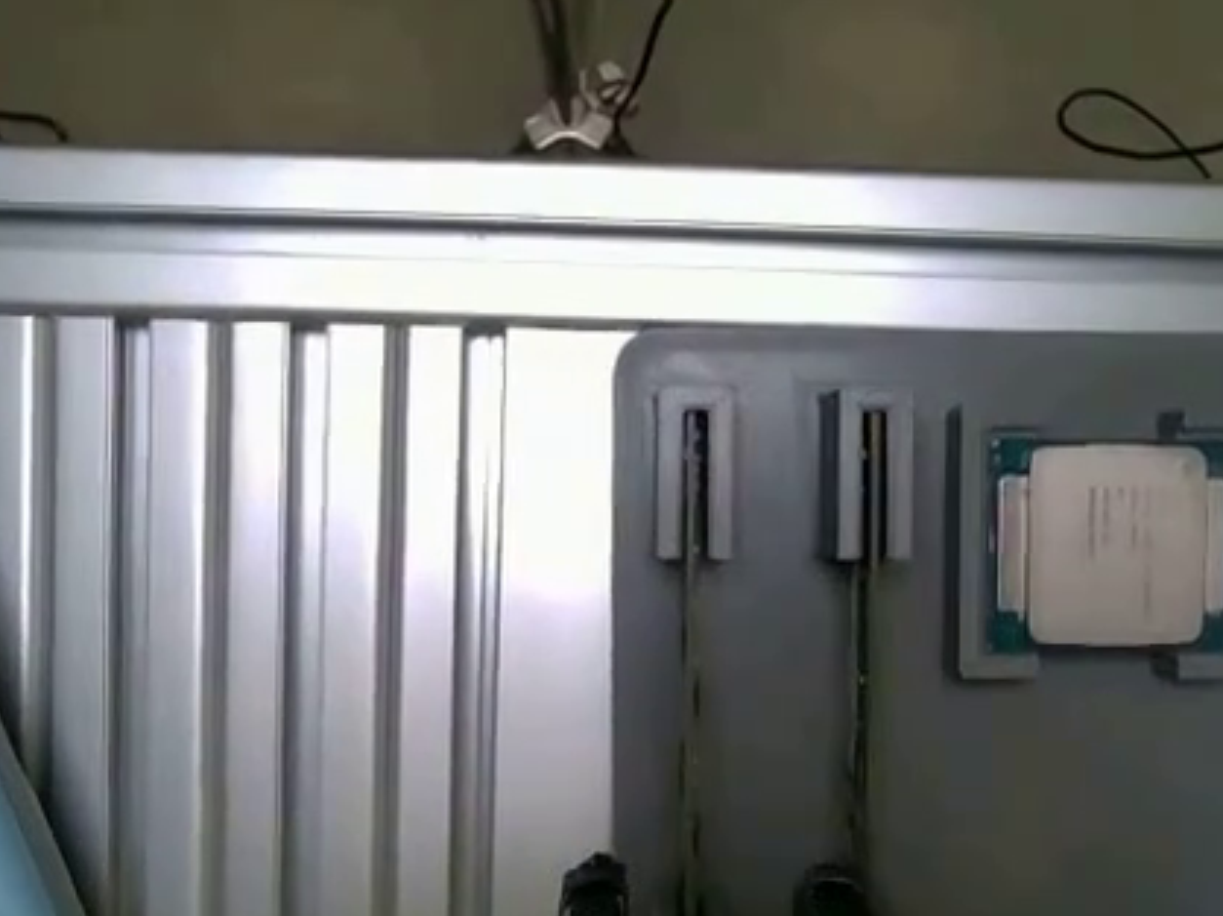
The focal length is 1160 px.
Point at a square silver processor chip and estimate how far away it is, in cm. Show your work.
Pixel: (1116, 537)
Opposite edges: (1113, 446), (1113, 645)
Size in the image = 645 - 446 = 199 px
Real size: about 4.1 cm
Depth = focal length * real size / size in the image = 1160 * 4.1 / 199 = 23.9 cm
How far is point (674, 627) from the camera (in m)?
0.25
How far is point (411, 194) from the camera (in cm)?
25.7
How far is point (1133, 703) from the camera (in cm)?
25.3
